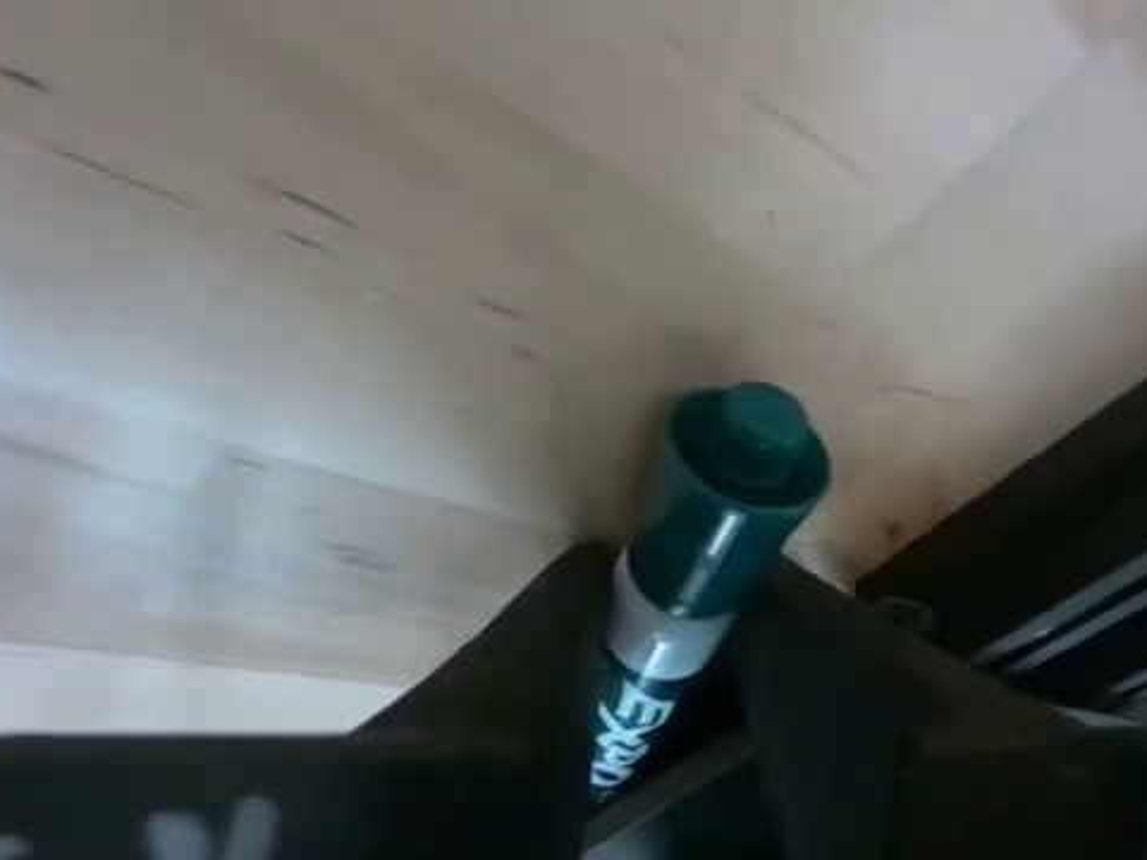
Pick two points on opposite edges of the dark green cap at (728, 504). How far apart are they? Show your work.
Physical size ≈ 1.6 cm
Endpoints: (659, 454), (782, 542)
Size in the image = √((782 − 659)² + (542 − 454)²) = 151 px
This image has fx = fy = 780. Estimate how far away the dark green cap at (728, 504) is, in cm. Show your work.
Distance from the camera = focal length × physical size / size in the image = 780 × 1.6 / 151 = 8.3 cm
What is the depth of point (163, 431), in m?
0.074
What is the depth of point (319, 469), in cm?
8.2
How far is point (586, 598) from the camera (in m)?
0.086
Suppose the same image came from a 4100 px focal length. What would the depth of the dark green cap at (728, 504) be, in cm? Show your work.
Distance from the camera = focal length × physical size / size in the image = 4100 × 1.6 / 151 = 43.4 cm
